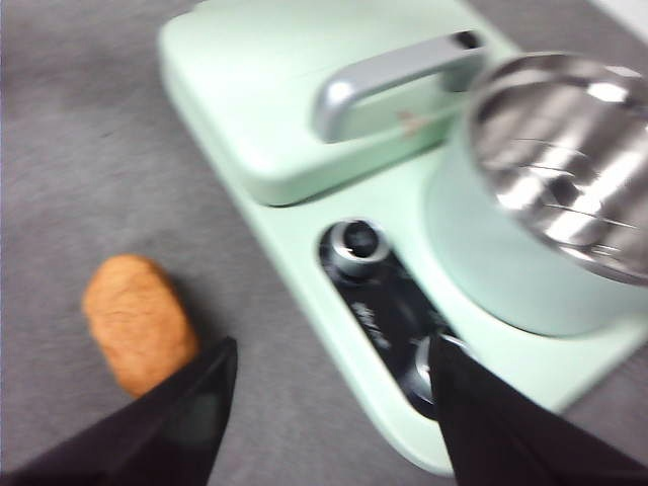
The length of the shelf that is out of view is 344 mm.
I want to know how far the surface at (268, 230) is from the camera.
Looks like 29.2 centimetres.

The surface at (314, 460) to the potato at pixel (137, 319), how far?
Roughly 13.6 centimetres.

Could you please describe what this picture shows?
A robot gripper is above a grey surface with a brownish-orange lumpy object beside a pale green toy-like cooking unit that has black-and-silver knobs, a grey handle and a round metallic-lined pot.

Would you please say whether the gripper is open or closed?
Open

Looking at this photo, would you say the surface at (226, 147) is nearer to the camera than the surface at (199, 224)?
Yes.

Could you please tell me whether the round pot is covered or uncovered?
Uncovered

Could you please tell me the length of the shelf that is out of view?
The shelf is 344 mm long.

